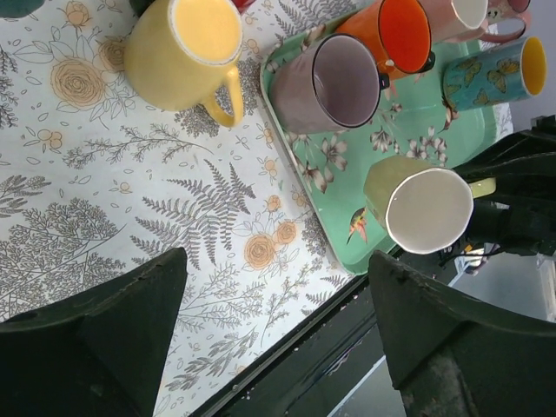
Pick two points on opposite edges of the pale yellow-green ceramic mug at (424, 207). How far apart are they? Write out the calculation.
Actual span ≈ 9.9 cm
Edge pixels: (365, 193), (468, 219)
Span in pixels = √((468 − 365)² + (219 − 193)²) = 106 px
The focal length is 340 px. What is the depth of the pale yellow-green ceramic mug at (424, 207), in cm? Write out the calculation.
Distance = focal length × actual span ÷ span in pixels = 340 × 9.9 ÷ 106 = 31.8 cm
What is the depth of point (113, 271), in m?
0.306
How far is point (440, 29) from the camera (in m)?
0.393
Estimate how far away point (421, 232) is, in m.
0.334
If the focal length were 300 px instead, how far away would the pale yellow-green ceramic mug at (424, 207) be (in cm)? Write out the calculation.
Distance = focal length × actual span ÷ span in pixels = 300 × 9.9 ÷ 106 = 28.0 cm
